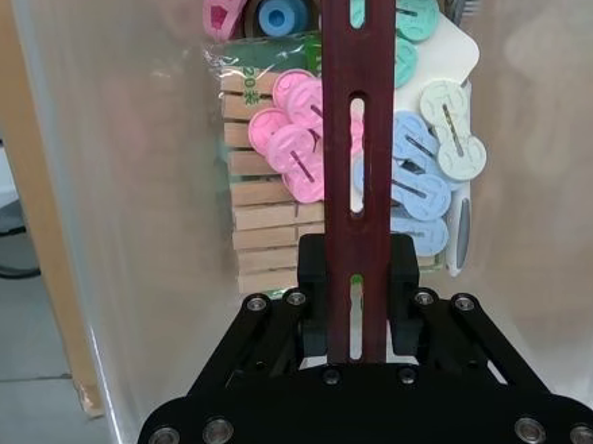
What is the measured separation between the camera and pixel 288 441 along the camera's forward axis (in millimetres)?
109

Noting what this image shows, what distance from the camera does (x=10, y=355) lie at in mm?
958

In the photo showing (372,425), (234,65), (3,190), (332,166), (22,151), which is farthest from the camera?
(3,190)

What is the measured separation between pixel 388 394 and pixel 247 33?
21.0 centimetres

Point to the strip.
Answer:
(355, 34)

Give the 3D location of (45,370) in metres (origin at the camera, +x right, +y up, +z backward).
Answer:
(-0.449, -0.265, -0.976)

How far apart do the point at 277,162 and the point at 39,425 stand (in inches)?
38.61

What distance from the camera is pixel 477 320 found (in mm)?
147

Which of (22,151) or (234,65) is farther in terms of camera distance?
(22,151)

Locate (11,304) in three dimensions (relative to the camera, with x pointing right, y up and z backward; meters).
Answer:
(-0.480, -0.138, -0.918)

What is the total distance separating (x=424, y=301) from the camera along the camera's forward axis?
155 millimetres

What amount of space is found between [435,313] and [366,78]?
69 mm

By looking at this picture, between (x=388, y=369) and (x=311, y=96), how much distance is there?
168 millimetres

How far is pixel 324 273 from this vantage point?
0.160 metres

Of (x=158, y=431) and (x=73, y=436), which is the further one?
(x=73, y=436)

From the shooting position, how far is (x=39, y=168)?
1.065 ft

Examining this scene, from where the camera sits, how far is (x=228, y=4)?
0.264 metres

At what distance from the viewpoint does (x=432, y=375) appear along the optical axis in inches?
4.80

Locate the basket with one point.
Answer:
(93,142)
